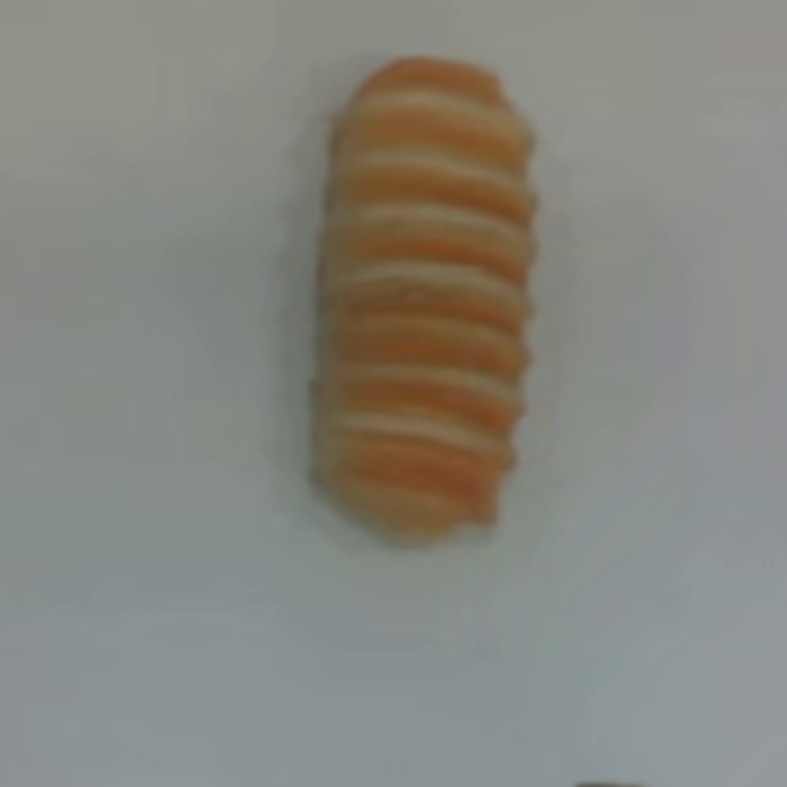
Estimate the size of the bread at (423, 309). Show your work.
Real size: about 14.5 cm
Endpoints: (409, 537), (439, 58)
Size in pixels = sqrt((439 - 409)^2 + (537 - 58)^2) = 480 px
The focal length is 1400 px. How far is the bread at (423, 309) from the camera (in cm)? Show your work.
Distance from the camera = focal length * real size / size in pixels = 1400 * 14.5 / 480 = 42.3 cm
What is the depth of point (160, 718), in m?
0.404
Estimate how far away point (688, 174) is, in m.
0.449
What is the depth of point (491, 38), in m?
0.458
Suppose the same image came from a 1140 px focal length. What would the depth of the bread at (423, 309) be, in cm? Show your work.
Distance from the camera = focal length * real size / size in pixels = 1140 * 14.5 / 480 = 34.4 cm
